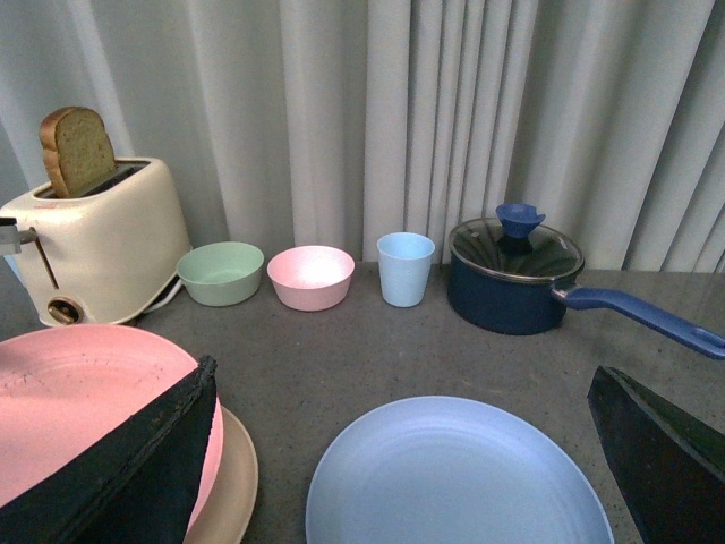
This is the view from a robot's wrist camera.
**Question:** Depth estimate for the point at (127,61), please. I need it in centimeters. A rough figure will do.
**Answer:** 58 centimeters.

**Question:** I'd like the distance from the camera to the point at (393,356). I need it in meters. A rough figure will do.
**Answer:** 0.52 meters.

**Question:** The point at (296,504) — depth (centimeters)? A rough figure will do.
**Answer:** 36 centimeters.

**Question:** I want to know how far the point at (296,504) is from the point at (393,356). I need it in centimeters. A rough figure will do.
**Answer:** 20 centimeters.

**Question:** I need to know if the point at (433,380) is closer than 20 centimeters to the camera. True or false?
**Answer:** False.

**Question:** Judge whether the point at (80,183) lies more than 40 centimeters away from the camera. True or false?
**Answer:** True.

